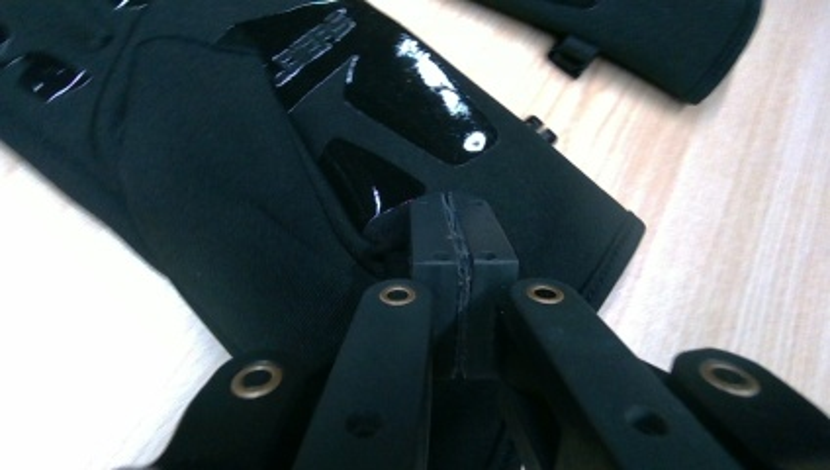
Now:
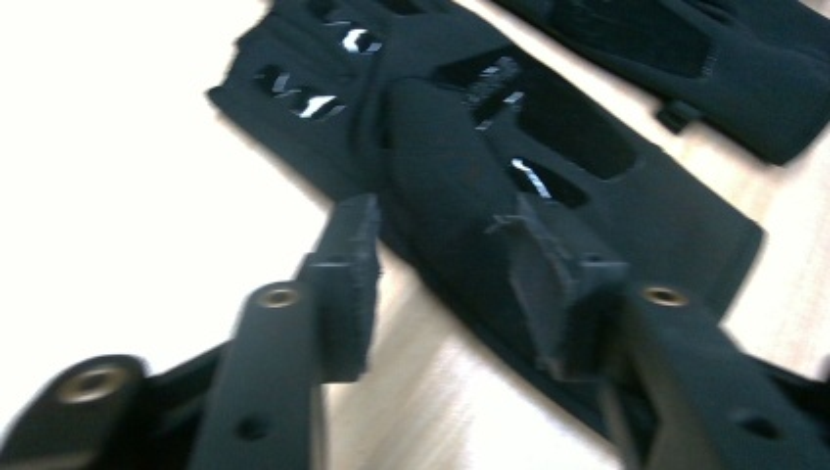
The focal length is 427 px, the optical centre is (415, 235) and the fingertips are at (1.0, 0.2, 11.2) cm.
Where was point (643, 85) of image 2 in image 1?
[530, 20]
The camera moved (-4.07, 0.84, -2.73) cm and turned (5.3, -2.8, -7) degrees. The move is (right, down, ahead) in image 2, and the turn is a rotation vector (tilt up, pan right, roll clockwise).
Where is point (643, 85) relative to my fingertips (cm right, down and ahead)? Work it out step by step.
Match in image 1: (530, 20)
Lens distortion: small
Without the rotation = (530, 20) rotated by (-5.3, 2.8, 7) degrees = (570, 81)
Shift in x = 570 - 643 = -73 px
Pixels from centre = 570 - 415 = 155 px
Depth = (focal length · move right - pixels from centre · move ahead) / shift = (427 · (-4.07) - 155 · (-2.73)) / (-73) = (-1737.89 - (-423.15)) / (-73) = -1314.74 / (-73) = 18.0 cm
Right of the camera = (x - centre x) · depth / focal length = (643 - 415) · 18.0 / 427 = 9.6 cm
Down from the camera = (y - centre y) · depth / focal length = (85 - 235) · 18.0 / 427 = -6.3 cm
From the fingertips = (right, down, depth) - fingertips = (9.6, -6.3, 18.0) - (1.0, 0.2, 11.2) = (8.6, -6.5, 6.8) cm
Between the fingers? no
